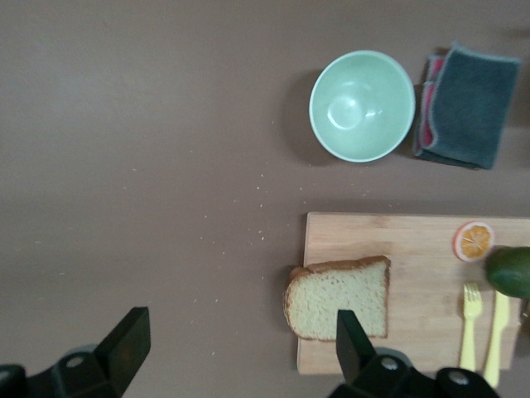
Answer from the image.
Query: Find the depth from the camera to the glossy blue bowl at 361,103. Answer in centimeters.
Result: ~39.3 cm
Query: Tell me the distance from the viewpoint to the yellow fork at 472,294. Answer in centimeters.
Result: ~45.1 cm
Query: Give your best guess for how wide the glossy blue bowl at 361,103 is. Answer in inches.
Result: ~4.6 in
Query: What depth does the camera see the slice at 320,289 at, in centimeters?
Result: ~41.9 cm
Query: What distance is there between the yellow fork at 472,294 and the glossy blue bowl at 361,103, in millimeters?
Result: ~313 mm
